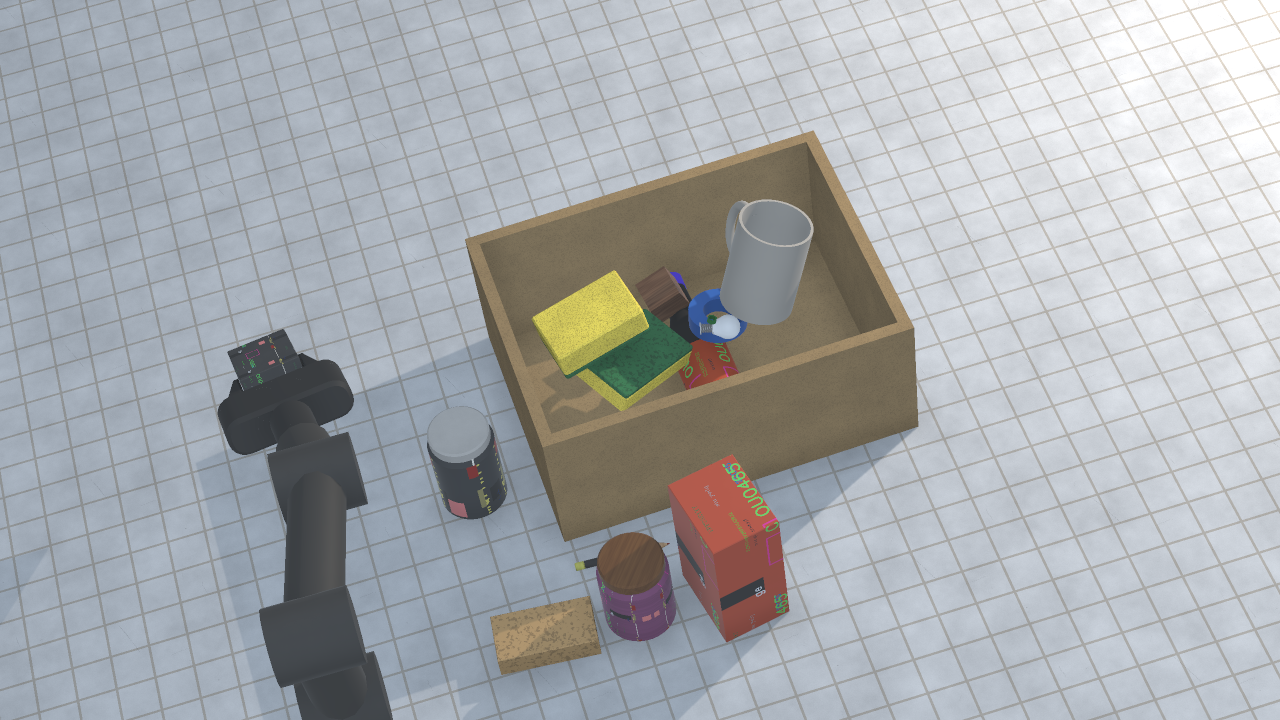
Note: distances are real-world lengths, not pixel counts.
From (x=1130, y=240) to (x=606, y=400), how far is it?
0.617 m

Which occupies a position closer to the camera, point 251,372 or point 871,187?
point 251,372

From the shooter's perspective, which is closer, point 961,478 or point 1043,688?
point 1043,688

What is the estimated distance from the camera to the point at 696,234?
291.5cm

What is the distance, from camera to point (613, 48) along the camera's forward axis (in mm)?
3219

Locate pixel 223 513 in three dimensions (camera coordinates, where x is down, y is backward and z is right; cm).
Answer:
(16.7, -284.4, -45.2)

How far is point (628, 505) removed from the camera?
275.8cm

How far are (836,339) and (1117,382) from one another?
12.20 inches

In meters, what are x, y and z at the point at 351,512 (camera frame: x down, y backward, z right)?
(0.164, -2.826, -0.311)

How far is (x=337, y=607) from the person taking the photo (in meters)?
2.300

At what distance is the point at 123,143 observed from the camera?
10.528 ft

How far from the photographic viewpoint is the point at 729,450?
274.1cm

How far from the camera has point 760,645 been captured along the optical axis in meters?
2.666

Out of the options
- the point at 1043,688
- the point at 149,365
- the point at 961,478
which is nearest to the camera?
the point at 1043,688

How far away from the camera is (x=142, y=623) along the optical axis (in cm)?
276.6

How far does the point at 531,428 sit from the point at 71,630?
1.758 feet

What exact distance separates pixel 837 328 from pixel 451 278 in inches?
17.86
